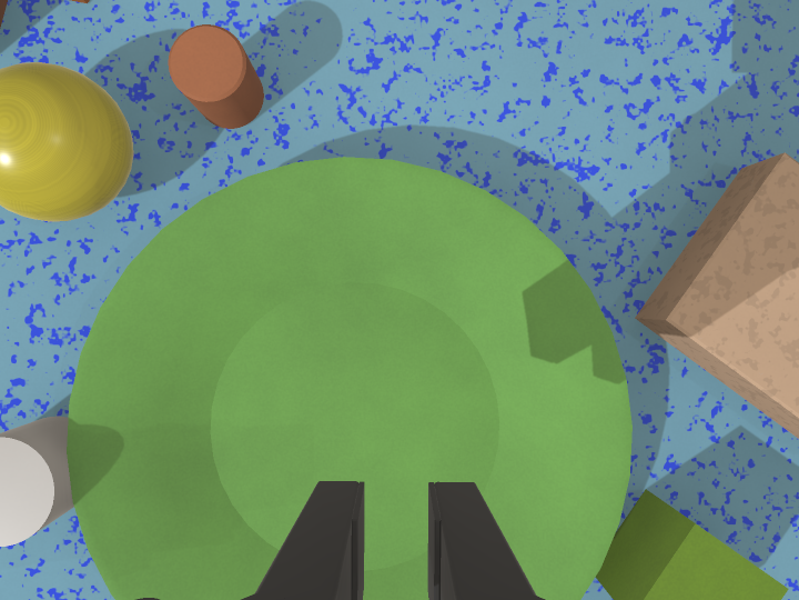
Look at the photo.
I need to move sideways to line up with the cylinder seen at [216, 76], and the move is 0.049 m left.
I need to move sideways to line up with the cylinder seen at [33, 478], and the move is 0.096 m left.
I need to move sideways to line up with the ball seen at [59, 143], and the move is 0.085 m left.
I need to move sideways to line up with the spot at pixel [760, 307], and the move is 0.105 m right.
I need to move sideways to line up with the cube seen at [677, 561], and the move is 0.076 m right.
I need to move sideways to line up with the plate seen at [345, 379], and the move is 0.016 m left.
